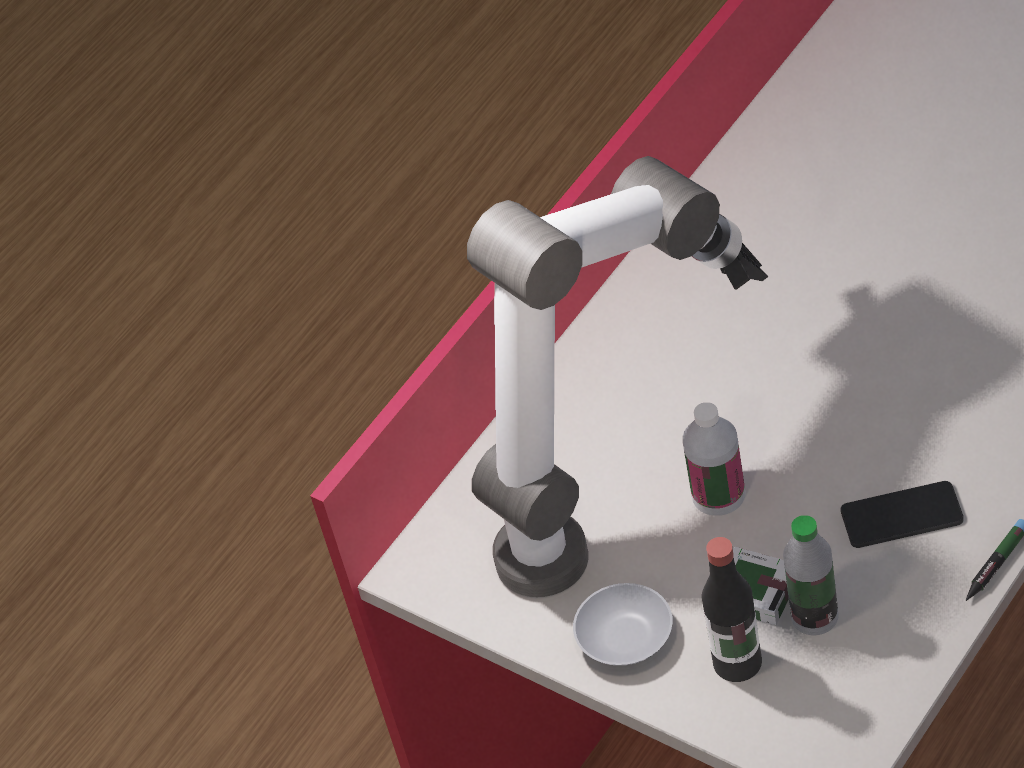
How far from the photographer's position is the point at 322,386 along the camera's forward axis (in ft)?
16.262

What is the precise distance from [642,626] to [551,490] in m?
0.215

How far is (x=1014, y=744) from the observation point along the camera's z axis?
4258mm

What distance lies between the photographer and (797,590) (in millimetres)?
3343

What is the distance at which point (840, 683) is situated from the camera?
11.001 ft

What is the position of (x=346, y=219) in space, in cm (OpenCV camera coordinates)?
(-31.0, -30.8, 522.3)

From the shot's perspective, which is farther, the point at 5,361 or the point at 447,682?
the point at 5,361

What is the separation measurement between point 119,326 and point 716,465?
193.7 cm

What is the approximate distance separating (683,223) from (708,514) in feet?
1.413

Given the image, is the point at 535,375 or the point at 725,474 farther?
the point at 725,474

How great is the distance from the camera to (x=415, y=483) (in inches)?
141.52

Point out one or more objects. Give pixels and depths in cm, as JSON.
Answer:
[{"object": "phone", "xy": [901, 514], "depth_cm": 349.4}, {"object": "marker", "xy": [997, 559], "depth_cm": 341.6}]

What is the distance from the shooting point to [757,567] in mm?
3448

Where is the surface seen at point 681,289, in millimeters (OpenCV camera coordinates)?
(232, -129, 3811)

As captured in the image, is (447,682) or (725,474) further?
(447,682)

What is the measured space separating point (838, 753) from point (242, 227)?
227.6 cm

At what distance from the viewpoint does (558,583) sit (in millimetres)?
3487

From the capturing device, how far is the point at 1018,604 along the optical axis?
14.517 feet
